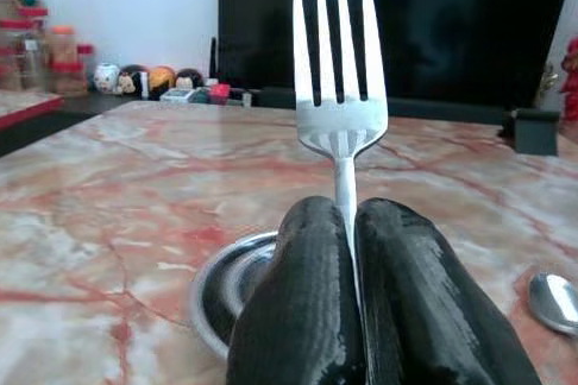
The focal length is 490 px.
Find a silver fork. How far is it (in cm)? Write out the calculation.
Location: (335, 130)
Endpoints: (298, 121), (387, 114)
Size in pixels = sqrt((387 - 298)^2 + (121 - 114)^2) = 89 px
Actual size: about 2.2 cm
Depth = focal length * actual size / size in pixels = 490 * 2.2 / 89 = 12.1 cm
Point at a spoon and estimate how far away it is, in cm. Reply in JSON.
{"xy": [557, 305], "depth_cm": 34.2}
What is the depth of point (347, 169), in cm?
11.5
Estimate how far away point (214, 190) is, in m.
0.561
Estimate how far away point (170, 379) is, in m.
0.284
